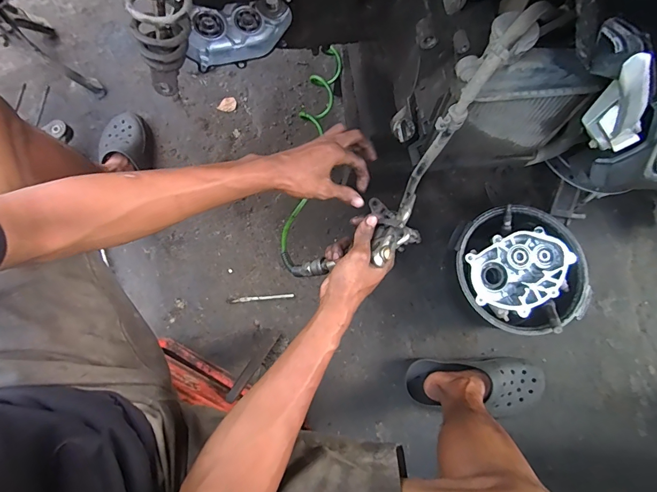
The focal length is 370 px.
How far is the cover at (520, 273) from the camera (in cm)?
71.4
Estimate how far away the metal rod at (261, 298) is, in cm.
82.8
